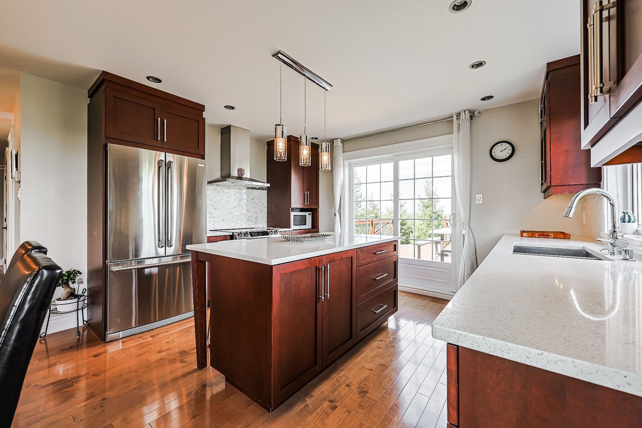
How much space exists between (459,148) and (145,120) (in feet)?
11.9

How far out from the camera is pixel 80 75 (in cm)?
255

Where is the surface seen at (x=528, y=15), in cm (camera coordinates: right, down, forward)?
(136, -129, 180)

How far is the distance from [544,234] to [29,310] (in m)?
3.63

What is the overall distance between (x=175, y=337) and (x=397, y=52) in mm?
3170

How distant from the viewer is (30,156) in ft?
8.40

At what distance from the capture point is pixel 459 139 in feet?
11.6

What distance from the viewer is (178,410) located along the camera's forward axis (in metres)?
1.60

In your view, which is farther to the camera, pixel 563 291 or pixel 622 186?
pixel 622 186

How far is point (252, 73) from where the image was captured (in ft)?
8.36

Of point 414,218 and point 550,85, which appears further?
point 414,218

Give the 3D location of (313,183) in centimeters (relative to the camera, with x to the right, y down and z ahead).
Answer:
(-13, -55, 500)

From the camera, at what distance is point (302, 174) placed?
4746 mm

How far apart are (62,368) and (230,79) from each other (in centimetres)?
271

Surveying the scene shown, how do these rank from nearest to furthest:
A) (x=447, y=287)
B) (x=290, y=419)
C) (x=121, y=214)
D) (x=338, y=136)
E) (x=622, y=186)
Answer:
(x=290, y=419) < (x=622, y=186) < (x=121, y=214) < (x=447, y=287) < (x=338, y=136)

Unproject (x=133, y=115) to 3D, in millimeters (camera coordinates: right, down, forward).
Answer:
(-1828, -962, 2693)

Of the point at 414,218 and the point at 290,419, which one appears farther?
the point at 414,218

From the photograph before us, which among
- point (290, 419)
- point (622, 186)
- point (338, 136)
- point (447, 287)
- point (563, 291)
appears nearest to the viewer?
point (563, 291)

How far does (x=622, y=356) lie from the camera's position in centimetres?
46

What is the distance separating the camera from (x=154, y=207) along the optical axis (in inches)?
110

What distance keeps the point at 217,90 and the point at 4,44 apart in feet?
5.04

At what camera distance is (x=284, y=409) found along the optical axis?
63.2 inches

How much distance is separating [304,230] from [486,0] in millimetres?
3789
